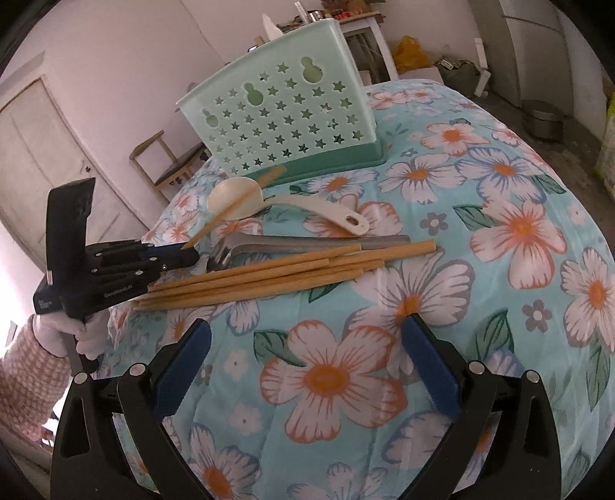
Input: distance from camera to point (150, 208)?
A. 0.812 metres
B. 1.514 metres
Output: B. 1.514 metres
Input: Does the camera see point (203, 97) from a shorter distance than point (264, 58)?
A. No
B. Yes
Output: A. No
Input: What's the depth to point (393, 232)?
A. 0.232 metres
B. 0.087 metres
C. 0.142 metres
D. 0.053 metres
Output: C. 0.142 metres
